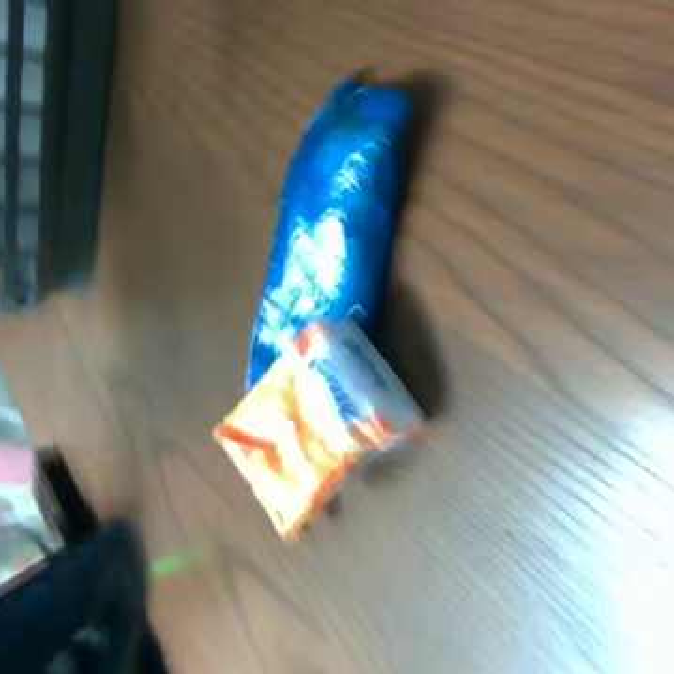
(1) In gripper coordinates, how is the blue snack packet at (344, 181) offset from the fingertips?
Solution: 24 millimetres left, then 31 millimetres up, then 151 millimetres forward.
